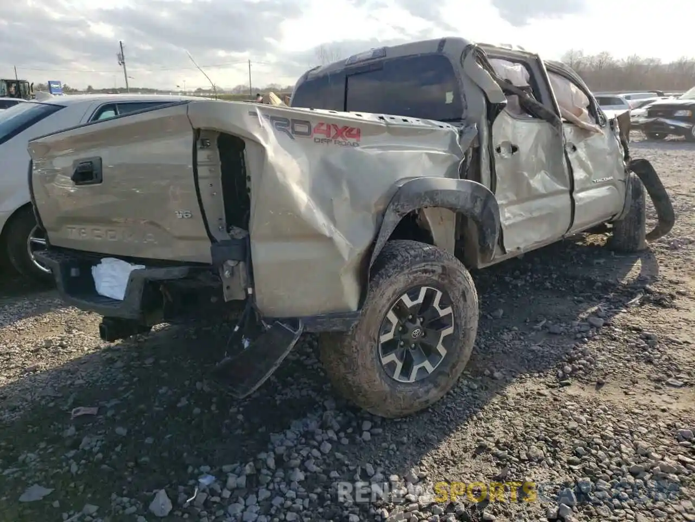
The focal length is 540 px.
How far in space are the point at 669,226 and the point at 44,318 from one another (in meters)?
6.14

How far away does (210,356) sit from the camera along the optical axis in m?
3.71

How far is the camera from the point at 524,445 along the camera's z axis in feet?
8.92

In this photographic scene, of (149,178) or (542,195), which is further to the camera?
(542,195)

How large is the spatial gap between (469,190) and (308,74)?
247cm

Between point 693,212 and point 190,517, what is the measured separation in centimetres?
765

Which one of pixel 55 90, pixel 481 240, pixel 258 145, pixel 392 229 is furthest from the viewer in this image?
pixel 55 90

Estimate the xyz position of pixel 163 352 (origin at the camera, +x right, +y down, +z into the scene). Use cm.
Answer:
(-131, 65, 386)

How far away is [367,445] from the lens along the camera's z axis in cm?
278

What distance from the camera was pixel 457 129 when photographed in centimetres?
342

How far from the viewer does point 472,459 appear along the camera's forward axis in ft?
8.69

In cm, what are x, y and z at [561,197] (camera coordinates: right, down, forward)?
(170, -50, 430)

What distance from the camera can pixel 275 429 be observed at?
291 centimetres

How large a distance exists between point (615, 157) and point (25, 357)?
5284mm

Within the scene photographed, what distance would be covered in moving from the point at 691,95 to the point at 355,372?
19.9 metres

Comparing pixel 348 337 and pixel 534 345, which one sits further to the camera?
pixel 534 345

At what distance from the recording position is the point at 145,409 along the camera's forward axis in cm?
313

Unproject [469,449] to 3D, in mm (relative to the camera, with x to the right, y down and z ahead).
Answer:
(612, 947, 2715)

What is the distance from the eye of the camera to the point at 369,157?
2.70 m

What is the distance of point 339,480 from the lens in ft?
8.32

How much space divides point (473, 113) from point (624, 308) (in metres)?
2.10

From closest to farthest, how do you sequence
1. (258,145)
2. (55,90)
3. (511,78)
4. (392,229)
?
1. (258,145)
2. (392,229)
3. (511,78)
4. (55,90)

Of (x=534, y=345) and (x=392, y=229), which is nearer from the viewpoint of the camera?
(x=392, y=229)
